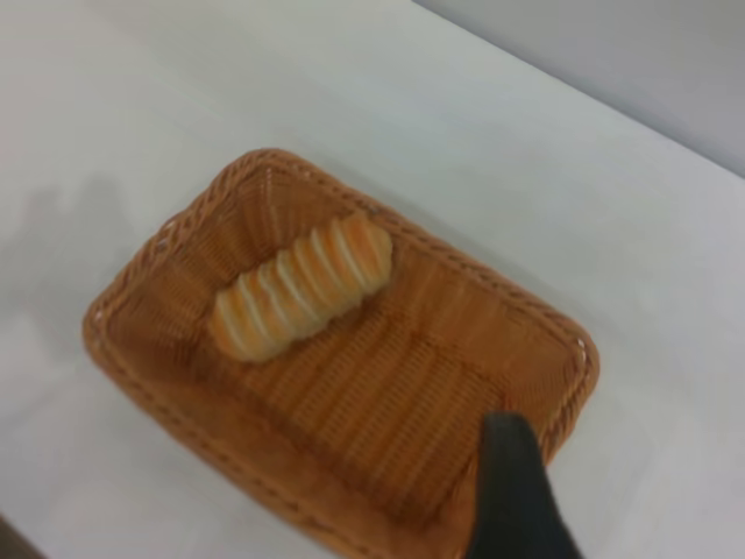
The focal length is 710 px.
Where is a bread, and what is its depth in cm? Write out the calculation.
Pixel: (297, 290)
Endpoints: (215, 344), (387, 234)
Apparent span = √((387 − 215)² + (344 − 234)²) = 204 px
Actual span ≈ 14.5 cm
Depth = focal length × actual span / apparent span = 710 × 14.5 / 204 = 50.5 cm
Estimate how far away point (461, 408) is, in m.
0.514
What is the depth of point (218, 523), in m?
0.491
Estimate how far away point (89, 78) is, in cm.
67.0
